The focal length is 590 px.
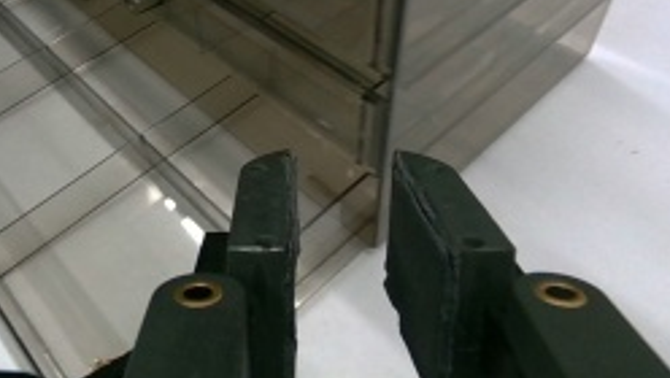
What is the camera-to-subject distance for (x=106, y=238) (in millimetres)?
196

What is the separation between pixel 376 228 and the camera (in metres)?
0.187

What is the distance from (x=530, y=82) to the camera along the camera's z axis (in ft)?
0.693

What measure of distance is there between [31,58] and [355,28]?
18.8 cm

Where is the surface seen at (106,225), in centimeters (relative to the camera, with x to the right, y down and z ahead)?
(-7.9, 1.3, 19.9)

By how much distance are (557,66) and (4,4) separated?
10.20 inches

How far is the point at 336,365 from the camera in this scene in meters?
0.172

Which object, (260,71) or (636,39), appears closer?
(260,71)

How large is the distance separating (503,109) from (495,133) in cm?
1.3

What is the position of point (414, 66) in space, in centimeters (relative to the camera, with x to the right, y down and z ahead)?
(1.8, -2.9, 13.6)

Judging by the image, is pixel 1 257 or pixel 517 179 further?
pixel 517 179

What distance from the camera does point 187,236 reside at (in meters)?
0.197

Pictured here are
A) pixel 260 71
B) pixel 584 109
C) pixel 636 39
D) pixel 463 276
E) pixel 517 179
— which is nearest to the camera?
pixel 463 276

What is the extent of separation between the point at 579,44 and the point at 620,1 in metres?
0.067

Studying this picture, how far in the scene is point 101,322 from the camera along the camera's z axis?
0.584 ft

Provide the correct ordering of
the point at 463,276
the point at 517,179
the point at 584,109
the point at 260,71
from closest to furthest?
1. the point at 463,276
2. the point at 260,71
3. the point at 517,179
4. the point at 584,109

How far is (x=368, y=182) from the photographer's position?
16.9 centimetres

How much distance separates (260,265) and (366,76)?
77mm

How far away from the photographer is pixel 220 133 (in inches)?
8.82

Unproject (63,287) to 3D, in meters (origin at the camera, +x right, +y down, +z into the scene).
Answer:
(-0.088, 0.032, 0.185)

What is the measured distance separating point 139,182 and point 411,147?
104 mm

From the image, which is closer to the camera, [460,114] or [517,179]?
[460,114]

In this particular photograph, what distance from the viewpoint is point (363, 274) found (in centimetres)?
18.9
